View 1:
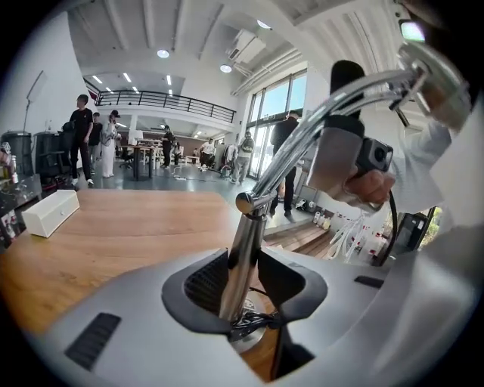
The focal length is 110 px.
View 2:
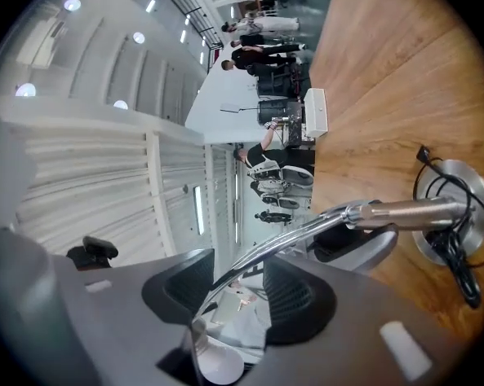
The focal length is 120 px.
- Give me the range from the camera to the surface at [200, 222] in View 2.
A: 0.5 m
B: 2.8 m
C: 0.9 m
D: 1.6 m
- B
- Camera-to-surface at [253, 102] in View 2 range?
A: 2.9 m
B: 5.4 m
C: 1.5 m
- A
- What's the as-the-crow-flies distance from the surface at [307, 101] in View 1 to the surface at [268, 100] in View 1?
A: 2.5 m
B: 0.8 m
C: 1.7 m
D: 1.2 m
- A
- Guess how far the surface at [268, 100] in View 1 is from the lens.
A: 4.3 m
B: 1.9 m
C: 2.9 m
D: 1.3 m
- A
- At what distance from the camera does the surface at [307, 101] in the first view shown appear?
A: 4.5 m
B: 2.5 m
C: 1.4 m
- B
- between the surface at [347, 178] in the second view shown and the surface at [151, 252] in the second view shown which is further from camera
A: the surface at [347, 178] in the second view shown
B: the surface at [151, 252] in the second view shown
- B
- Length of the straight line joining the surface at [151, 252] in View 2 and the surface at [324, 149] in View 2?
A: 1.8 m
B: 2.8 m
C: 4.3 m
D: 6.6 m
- B
